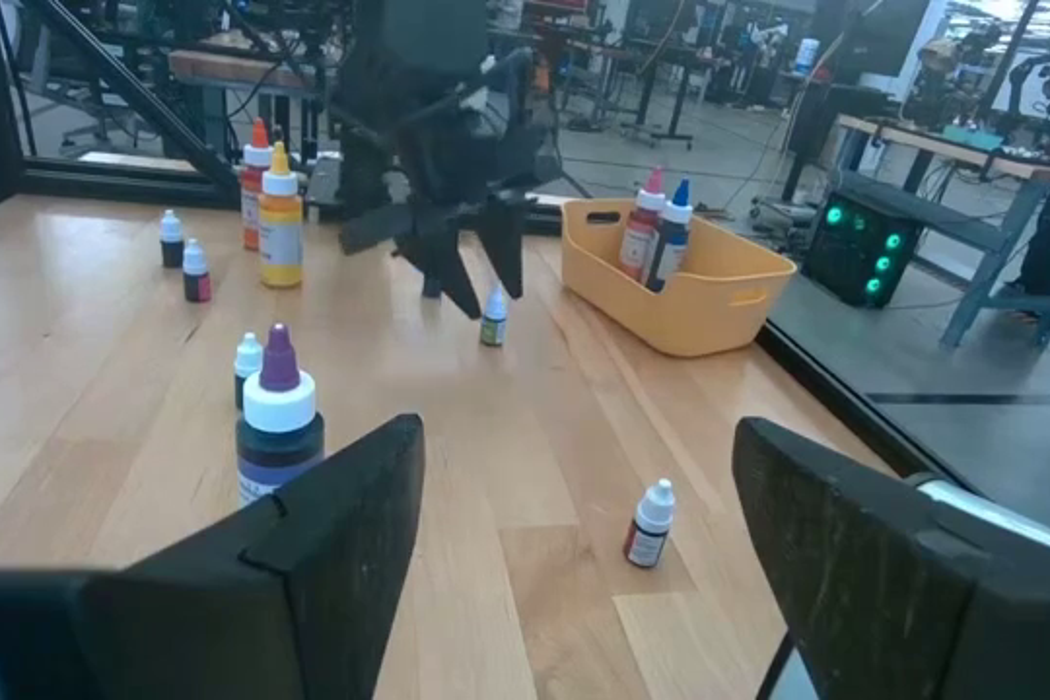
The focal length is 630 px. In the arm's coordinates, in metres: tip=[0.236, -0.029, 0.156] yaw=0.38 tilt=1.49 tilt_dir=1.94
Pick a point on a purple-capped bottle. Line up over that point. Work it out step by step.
Purple-capped bottle: at (280, 424)
Going straight down, the gripper lands: below the image
Error right in the image ≈ -0.090 m
Error up in the image ≈ 0.112 m
Image right, in the arm's axes = (cos(yaw), sin(yaw)) = (cos(0.38), sin(0.38)) = (0.929, 0.371)
Image up, in the arm's axes = (-sin(yaw), cos(yaw)) = (-0.371, 0.929)
Move = error right · image right + error up · image up = -0.090 · (0.929, 0.371) + 0.112 · (-0.371, 0.929) = (-0.125, 0.071) m
Target = tip + move = (0.236, -0.029) + (-0.125, 0.071) = (0.111, 0.042) m
Distance to move = √((-0.125)² + 0.071²) = 0.144 m
Lined up to begin with (within 0.02 m)? 0.144 ≥ 0.02, so no
